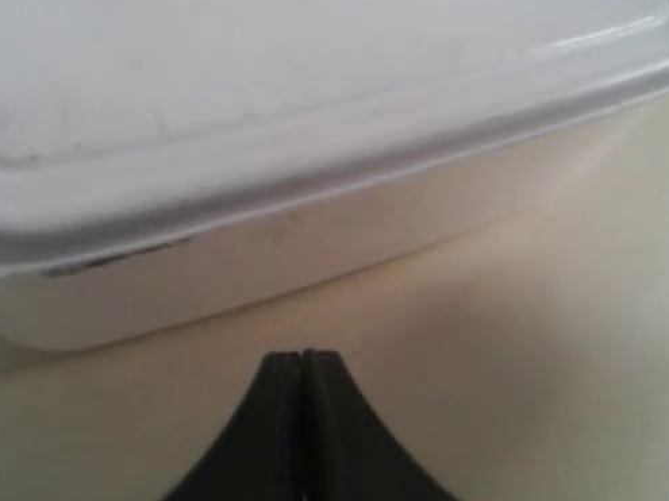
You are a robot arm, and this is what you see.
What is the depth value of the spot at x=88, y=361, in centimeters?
about 15.2 cm
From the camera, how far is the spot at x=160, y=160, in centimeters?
about 10.8 cm
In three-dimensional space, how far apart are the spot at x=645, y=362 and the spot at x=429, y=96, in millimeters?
about 106 mm
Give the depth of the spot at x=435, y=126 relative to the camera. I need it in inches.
about 5.0 in
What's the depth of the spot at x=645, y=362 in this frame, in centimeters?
about 18.8 cm
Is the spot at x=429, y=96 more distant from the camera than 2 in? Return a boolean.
true
